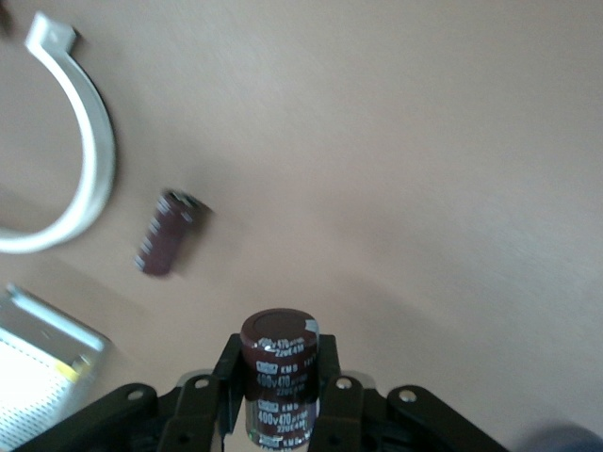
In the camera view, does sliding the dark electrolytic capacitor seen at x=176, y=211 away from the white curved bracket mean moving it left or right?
right
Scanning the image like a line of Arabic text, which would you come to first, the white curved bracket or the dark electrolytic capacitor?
the dark electrolytic capacitor
